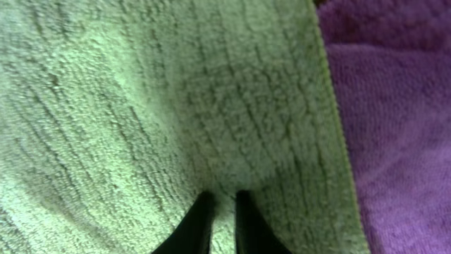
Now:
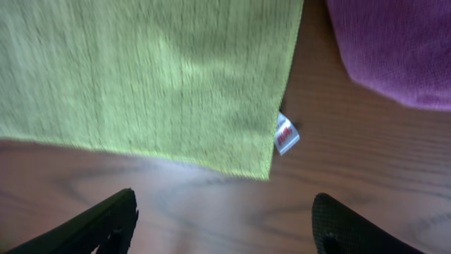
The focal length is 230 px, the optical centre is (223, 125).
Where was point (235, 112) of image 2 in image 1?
out of view
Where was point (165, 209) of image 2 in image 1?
out of view
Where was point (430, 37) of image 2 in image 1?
out of view
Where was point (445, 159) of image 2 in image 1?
out of view
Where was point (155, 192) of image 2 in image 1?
out of view
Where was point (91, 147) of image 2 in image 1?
out of view
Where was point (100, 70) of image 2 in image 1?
out of view
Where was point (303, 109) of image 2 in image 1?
out of view
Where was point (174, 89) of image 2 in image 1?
out of view
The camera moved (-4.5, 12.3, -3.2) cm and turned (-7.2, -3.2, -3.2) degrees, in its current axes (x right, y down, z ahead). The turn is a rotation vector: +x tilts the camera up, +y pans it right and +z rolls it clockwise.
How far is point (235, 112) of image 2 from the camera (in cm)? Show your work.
In image 1: out of view, so can't triangulate
Depth ≈ 17.6 cm
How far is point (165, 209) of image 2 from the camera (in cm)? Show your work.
In image 1: out of view, so can't triangulate
Depth ≈ 22.4 cm
